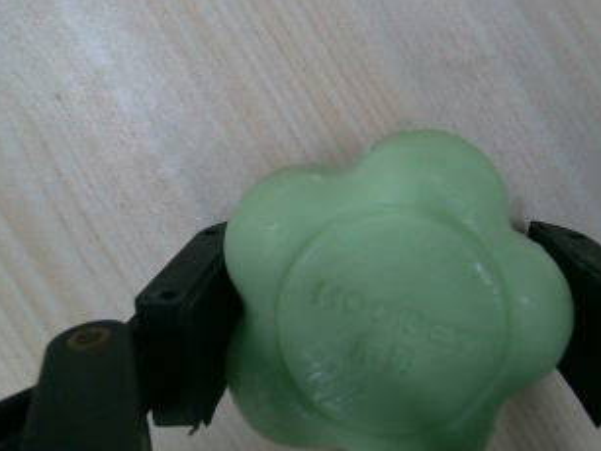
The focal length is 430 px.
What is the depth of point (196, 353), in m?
0.067
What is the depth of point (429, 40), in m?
0.098
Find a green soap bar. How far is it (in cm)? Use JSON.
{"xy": [406, 320], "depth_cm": 6.5}
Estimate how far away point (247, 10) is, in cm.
9.7
